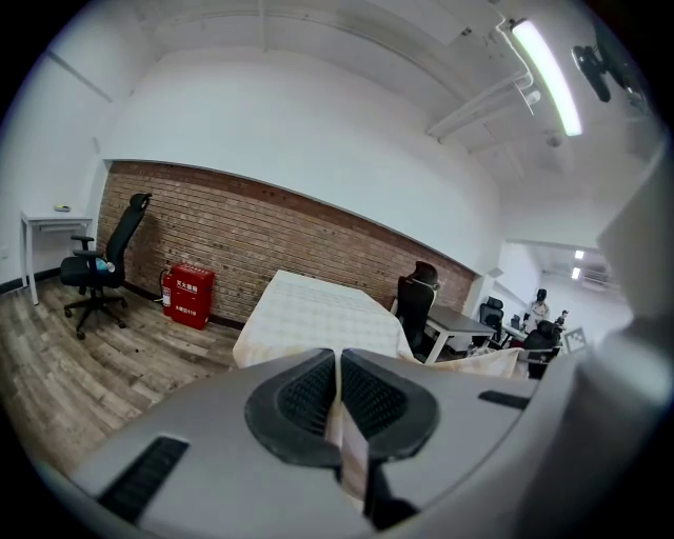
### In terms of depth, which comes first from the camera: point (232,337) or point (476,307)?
point (232,337)

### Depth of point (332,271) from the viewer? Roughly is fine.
1.6 metres

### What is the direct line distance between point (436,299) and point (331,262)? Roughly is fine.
1.7 metres

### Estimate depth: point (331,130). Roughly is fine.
1.2 metres

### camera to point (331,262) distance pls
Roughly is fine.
1.6 metres

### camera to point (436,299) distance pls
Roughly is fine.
2.1 metres

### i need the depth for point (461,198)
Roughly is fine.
1.6 metres

